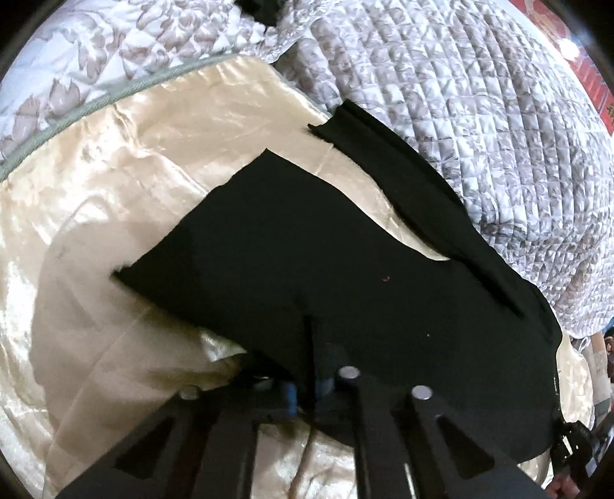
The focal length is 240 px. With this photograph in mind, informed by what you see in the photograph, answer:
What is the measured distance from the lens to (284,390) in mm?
74

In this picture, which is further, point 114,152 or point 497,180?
point 497,180

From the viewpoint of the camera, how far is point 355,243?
16.1cm

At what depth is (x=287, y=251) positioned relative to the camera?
0.427ft

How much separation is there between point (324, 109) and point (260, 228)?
27.2cm

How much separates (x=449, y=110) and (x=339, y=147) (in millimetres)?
218

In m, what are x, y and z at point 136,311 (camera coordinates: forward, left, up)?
(0.079, 0.069, -0.020)

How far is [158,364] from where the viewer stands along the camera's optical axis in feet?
0.241

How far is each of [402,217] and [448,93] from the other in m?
0.246

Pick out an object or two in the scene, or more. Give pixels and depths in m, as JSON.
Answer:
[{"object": "quilt", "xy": [460, 96], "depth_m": 0.235}, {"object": "black pants", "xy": [307, 268], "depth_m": 0.131}]

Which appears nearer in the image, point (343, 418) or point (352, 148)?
point (343, 418)

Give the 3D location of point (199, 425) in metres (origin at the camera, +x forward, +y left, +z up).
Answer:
(0.055, 0.032, -0.050)

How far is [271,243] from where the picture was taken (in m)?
0.128

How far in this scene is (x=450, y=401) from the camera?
0.120m

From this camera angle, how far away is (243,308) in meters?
0.102

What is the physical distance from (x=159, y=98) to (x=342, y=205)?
177 mm

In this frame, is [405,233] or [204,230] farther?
[405,233]

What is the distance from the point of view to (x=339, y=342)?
0.390 feet
